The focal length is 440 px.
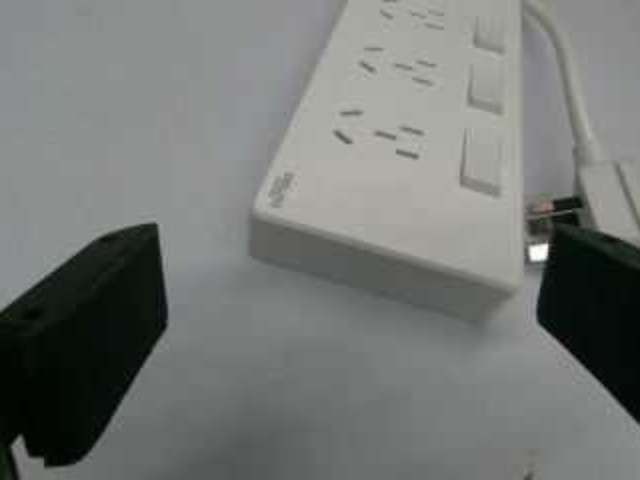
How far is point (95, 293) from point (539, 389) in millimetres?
132

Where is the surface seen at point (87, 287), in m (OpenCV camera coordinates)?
(-0.038, 0.008, 0.071)

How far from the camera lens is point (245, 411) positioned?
12.5 cm

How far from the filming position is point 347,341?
14.0cm

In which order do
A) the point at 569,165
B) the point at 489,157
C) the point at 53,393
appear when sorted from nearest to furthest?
the point at 53,393, the point at 489,157, the point at 569,165

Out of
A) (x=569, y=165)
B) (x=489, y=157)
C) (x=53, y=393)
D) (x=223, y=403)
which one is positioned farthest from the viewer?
(x=569, y=165)

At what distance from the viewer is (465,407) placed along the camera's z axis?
132 millimetres

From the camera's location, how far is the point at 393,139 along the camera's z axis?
0.158 m

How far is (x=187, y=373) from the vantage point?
0.129 meters

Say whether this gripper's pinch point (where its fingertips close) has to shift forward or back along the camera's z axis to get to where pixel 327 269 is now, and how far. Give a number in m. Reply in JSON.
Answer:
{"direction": "forward", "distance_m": 0.033}

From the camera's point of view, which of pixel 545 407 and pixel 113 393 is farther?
pixel 545 407

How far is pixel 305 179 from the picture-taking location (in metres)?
0.143

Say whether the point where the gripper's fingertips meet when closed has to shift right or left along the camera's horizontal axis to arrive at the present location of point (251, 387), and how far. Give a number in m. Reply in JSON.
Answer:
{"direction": "left", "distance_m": 0.031}

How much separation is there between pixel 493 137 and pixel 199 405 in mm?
137

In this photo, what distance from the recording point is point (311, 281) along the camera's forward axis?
15.0 cm

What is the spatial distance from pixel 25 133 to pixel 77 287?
0.455ft

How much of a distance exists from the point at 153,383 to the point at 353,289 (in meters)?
0.069

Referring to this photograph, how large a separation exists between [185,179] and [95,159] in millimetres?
36

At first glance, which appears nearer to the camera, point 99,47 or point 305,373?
point 305,373

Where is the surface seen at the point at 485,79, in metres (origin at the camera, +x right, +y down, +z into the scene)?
(0.069, -0.068, 0.181)

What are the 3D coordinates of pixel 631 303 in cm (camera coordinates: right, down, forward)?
(5.5, 1.1, 7.6)

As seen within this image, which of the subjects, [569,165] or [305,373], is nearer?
[305,373]

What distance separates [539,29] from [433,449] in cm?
24.8

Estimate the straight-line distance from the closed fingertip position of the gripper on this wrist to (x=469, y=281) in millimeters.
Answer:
40

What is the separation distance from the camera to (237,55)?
0.701ft

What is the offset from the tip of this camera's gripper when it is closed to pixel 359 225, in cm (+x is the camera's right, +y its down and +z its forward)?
(0.1, -0.7, 2.3)

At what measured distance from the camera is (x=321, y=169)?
0.145 meters
